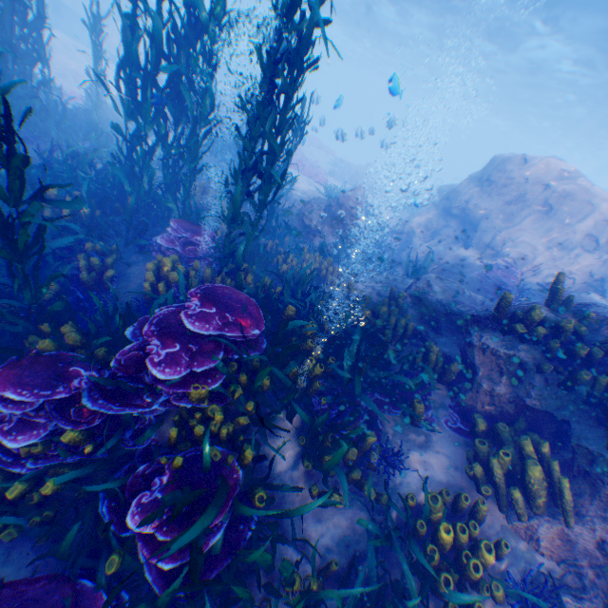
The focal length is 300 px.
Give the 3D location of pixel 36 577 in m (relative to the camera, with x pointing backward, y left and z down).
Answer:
(-2.66, 2.34, 2.39)

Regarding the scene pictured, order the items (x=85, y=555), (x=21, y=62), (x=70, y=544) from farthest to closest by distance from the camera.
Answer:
(x=21, y=62), (x=85, y=555), (x=70, y=544)

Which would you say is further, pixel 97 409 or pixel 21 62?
pixel 21 62

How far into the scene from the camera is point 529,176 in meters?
11.6

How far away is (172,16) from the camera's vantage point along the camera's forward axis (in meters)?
5.39

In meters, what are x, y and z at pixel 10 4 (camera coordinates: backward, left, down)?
(-6.17, 5.95, -6.09)

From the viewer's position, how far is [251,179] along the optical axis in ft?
16.2

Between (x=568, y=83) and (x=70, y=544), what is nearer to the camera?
(x=70, y=544)

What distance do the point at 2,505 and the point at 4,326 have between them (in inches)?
73.6

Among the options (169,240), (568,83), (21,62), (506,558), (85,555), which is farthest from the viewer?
(568,83)

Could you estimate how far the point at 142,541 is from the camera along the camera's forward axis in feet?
9.12

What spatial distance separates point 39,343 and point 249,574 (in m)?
3.47

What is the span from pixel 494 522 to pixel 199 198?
9440mm

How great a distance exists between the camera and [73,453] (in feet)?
10.6

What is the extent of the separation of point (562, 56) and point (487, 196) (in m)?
17.8

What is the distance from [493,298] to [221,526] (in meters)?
9.69

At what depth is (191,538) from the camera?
7.76 ft

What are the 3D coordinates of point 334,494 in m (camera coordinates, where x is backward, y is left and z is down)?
(-3.61, -0.37, 2.26)

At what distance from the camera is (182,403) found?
352 cm

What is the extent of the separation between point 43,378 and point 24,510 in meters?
1.32

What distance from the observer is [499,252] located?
11.4 metres

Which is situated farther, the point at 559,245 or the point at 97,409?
the point at 559,245

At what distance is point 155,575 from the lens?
276cm
